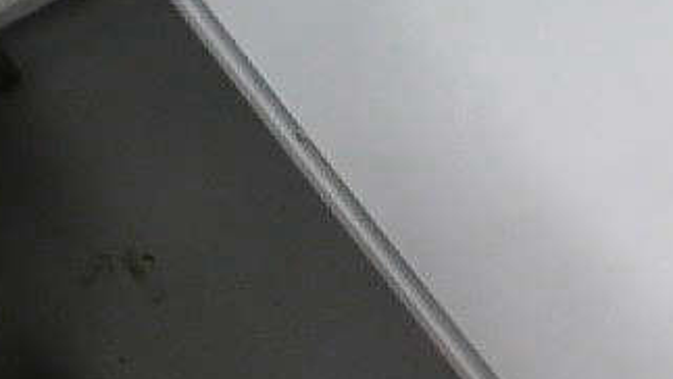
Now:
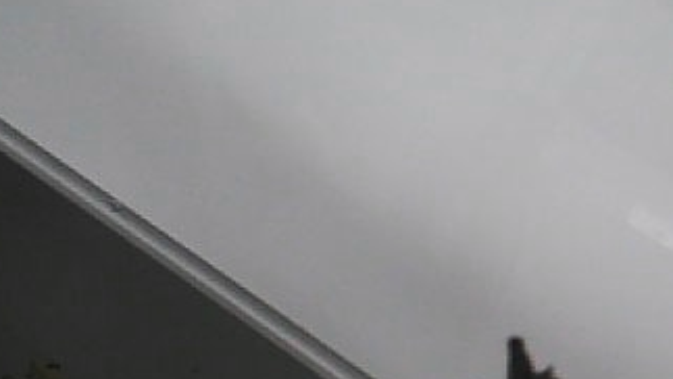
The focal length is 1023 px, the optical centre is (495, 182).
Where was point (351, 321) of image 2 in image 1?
[490, 312]
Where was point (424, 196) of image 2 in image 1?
[608, 217]
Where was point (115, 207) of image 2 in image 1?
[298, 137]
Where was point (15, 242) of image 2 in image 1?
[148, 133]
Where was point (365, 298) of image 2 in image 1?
[512, 295]
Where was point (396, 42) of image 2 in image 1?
[635, 65]
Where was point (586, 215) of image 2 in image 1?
out of view
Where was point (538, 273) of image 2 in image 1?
out of view
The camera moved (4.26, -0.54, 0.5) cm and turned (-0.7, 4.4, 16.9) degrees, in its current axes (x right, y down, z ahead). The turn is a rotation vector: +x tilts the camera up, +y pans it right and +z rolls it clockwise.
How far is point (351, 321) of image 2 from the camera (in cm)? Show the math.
Match in image 1: (490, 312)
Lens distortion: small
With the camera's turn undone = (490, 312) rotated by (0.7, -4.4, -16.9) degrees = (449, 307)
Parallax in x = 449 - 351 = 98 px
Pixels from centre = 449 - 495 = -46 px
Depth = (focal length * move right - pixels from centre * move ahead) / parallax = (1023 * 4.26 - (-46) * 0.5) / 98 = (4357.98 - (-23)) / 98 = 4380.98 / 98 = 44.7 cm
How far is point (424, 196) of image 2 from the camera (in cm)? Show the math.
Match in image 1: (608, 217)
Lens distortion: small
With the camera's turn undone = (608, 217) rotated by (0.7, -4.4, -16.9) degrees = (534, 182)
Parallax in x = 534 - 424 = 110 px
Pixels from centre = 534 - 495 = 39 px
Depth = (focal length * move right - pixels from centre * move ahead) / parallax = (1023 * 4.26 - 39 * 0.5) / 110 = (4357.98 - 19.5) / 110 = 4338.48 / 110 = 39.4 cm
